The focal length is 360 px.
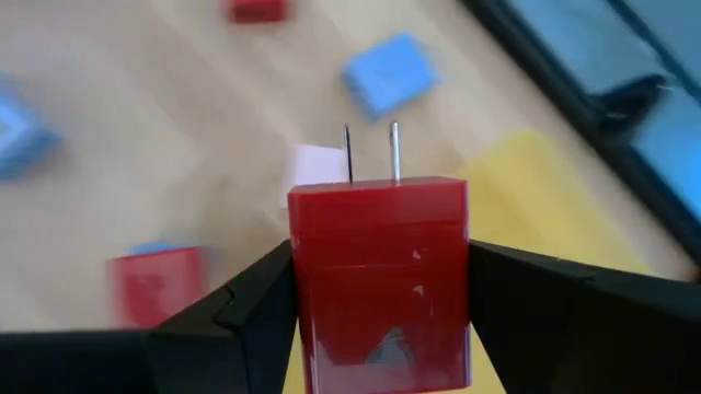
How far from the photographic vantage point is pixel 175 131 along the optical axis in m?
0.251

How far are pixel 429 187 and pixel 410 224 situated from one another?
0.011 m

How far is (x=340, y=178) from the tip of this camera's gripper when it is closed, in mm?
137

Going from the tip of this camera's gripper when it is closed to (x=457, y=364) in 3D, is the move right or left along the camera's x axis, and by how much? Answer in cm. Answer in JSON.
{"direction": "right", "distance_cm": 1.8}

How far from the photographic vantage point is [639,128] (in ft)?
0.925

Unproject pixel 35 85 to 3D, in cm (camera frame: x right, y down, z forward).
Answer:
(-21.2, -7.4, 23.7)

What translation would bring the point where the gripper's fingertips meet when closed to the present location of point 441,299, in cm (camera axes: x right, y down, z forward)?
(1.3, 0.8, -1.8)

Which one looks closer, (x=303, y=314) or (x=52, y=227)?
(x=303, y=314)

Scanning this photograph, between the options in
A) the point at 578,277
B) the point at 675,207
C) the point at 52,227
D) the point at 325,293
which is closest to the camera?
the point at 578,277

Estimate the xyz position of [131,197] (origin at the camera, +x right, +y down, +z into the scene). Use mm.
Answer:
(-149, 1, 242)

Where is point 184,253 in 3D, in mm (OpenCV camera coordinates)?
(-88, 31, 188)

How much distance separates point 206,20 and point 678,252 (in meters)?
0.442

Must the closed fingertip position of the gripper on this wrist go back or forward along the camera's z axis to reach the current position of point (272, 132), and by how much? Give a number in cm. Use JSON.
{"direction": "forward", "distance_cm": 15.4}

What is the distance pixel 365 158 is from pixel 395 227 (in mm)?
188

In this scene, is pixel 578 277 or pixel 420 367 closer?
pixel 578 277

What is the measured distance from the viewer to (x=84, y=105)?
242 millimetres

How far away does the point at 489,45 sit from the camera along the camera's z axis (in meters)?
0.301

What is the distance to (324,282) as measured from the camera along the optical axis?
90 millimetres

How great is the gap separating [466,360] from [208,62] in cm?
25.5

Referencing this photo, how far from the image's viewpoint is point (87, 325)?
0.230 m

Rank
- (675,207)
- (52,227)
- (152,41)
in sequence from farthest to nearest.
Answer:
(675,207)
(152,41)
(52,227)

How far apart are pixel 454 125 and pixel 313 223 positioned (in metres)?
0.231

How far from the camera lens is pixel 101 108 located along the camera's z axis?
0.799 feet

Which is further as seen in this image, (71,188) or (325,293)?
(71,188)

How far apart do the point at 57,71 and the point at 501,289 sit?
303 millimetres

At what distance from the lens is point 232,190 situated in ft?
0.834

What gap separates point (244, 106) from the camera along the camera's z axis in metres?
0.261
